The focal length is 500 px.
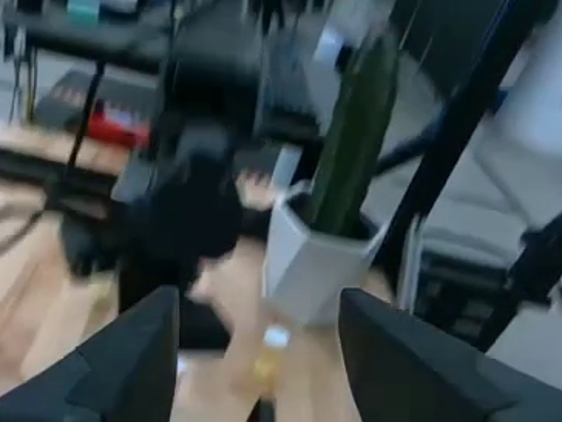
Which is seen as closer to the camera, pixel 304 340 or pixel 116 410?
pixel 116 410

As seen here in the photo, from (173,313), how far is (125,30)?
3.382ft

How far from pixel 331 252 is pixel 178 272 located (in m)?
0.249

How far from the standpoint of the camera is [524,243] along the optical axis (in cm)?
83.8

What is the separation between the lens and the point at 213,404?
0.513m

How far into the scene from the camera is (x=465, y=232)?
2859 mm

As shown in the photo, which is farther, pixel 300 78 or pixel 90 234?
pixel 300 78

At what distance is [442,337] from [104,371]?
0.052 meters

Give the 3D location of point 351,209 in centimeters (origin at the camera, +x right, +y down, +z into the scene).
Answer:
(8.0, -0.2, 61.0)

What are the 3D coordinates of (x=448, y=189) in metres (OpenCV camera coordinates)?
(1.023, -0.132, 3.266)

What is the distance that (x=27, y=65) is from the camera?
1.019 metres

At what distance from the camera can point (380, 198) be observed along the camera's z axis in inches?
32.53

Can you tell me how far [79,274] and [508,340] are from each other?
2195mm

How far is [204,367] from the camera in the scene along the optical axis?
0.548m

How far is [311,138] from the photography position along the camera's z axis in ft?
3.395

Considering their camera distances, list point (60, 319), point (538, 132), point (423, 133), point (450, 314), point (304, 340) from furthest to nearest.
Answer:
1. point (538, 132)
2. point (450, 314)
3. point (423, 133)
4. point (304, 340)
5. point (60, 319)

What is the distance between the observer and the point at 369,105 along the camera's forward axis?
55.7 cm

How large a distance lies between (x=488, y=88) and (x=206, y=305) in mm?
484

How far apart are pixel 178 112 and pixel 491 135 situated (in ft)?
14.765

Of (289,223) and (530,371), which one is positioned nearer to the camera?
(289,223)

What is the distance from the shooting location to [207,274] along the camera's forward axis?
2.234 feet

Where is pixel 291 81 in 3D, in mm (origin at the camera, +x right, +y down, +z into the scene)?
(18, -299, 1175)

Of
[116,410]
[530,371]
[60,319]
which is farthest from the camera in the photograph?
[530,371]
